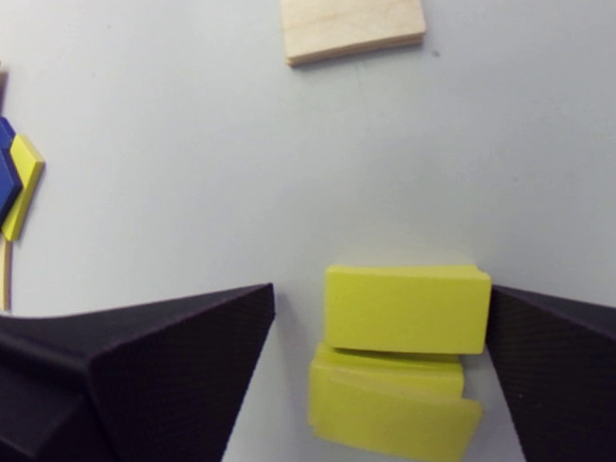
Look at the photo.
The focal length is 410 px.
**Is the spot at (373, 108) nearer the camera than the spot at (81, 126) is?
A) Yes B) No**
A

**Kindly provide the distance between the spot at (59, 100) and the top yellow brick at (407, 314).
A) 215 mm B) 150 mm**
B

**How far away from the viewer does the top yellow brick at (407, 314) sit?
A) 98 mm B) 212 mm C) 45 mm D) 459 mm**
A

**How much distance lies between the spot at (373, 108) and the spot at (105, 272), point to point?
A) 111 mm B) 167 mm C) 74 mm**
A

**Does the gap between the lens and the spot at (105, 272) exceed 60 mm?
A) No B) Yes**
B

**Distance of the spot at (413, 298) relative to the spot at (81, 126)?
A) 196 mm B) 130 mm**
B

